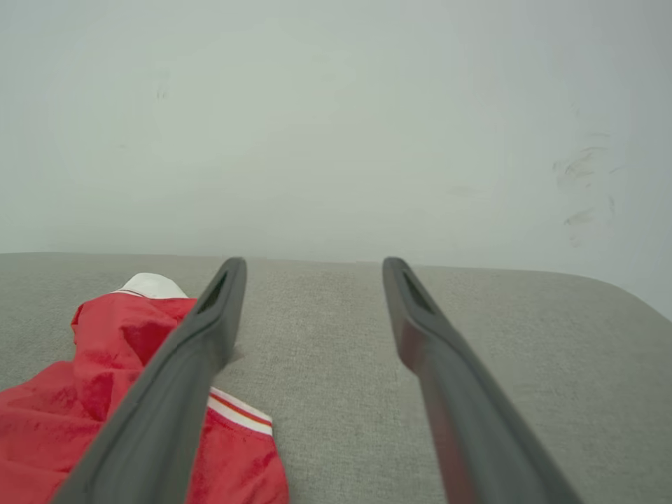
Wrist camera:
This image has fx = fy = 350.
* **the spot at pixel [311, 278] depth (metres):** 0.45
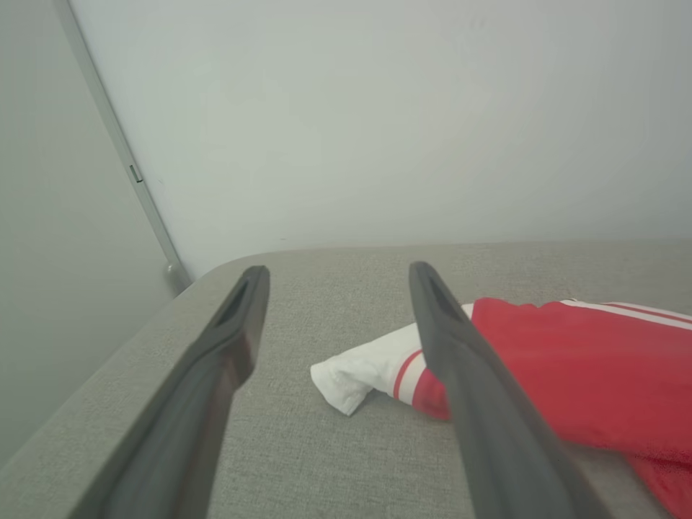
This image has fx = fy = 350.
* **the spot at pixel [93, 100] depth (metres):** 0.62
